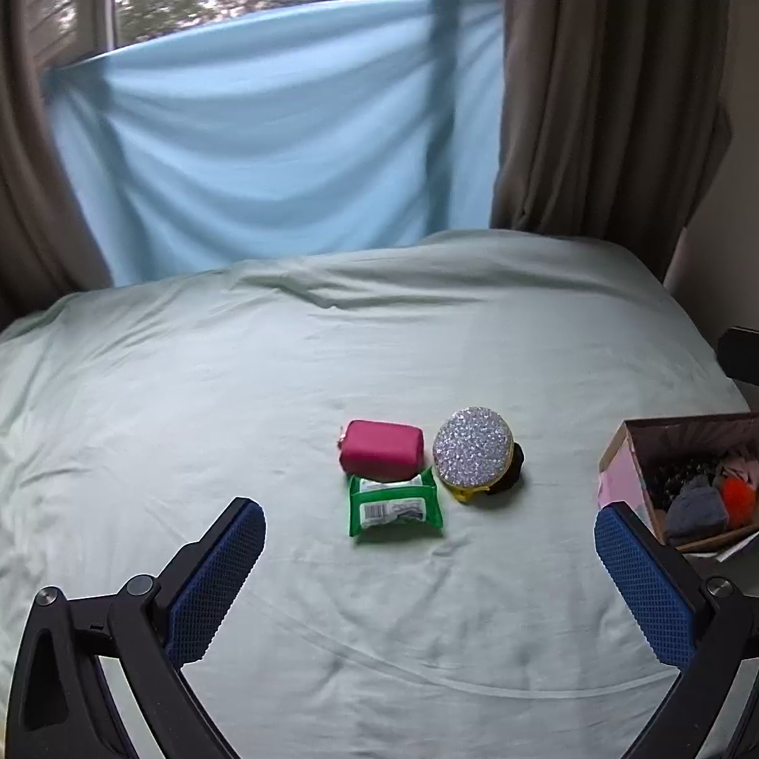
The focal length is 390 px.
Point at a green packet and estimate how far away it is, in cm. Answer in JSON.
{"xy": [375, 503], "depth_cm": 40.9}
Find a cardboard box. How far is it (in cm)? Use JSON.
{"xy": [646, 442], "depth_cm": 41.8}
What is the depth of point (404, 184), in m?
0.797
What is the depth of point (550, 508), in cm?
44.2
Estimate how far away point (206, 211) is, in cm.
72.8
